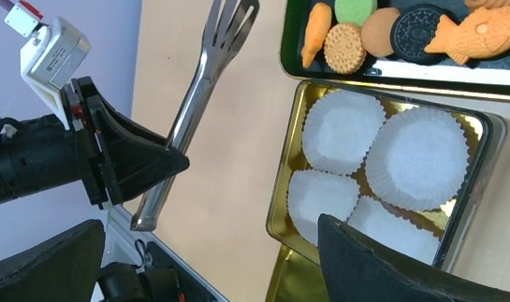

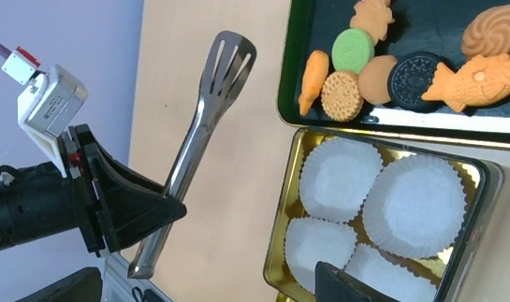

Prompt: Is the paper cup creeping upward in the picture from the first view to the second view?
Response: no

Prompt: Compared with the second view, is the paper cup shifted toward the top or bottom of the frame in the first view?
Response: top

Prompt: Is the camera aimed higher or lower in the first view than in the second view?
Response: lower

